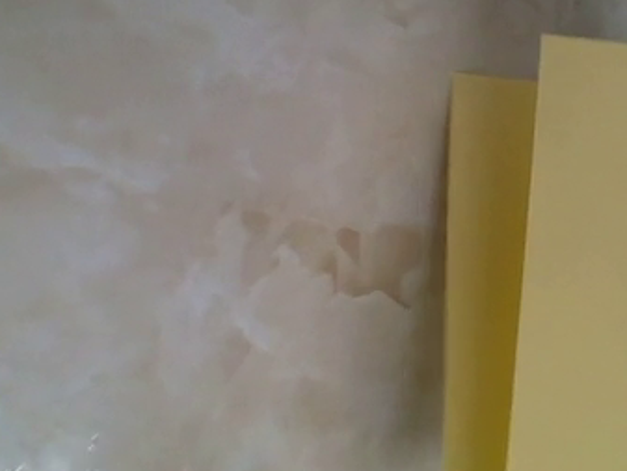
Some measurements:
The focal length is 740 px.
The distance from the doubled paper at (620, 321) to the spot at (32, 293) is 16 cm.
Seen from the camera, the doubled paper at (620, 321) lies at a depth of 21 cm.
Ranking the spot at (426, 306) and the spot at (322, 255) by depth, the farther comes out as the spot at (426, 306).
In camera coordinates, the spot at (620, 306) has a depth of 21 cm.
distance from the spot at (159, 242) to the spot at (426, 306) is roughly 11 cm
